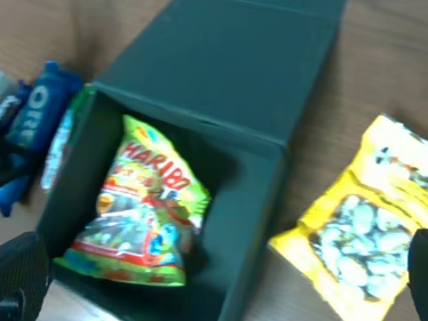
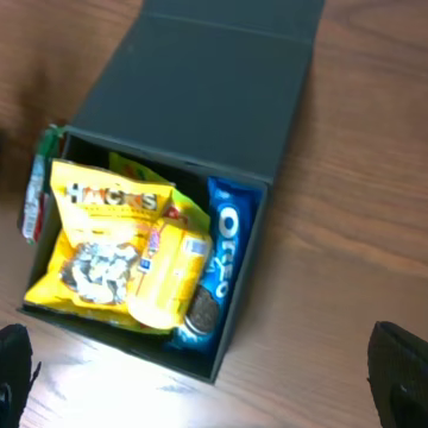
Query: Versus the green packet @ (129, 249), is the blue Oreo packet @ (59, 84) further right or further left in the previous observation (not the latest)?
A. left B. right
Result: A
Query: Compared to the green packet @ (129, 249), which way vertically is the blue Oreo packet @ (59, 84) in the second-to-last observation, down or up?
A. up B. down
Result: A
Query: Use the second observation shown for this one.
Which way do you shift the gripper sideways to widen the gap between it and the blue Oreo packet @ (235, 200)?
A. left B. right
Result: A
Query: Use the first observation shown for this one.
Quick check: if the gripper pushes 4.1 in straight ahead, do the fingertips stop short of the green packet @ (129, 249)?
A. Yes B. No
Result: A
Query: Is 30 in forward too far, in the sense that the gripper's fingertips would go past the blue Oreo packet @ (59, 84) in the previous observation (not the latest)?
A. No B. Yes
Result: B
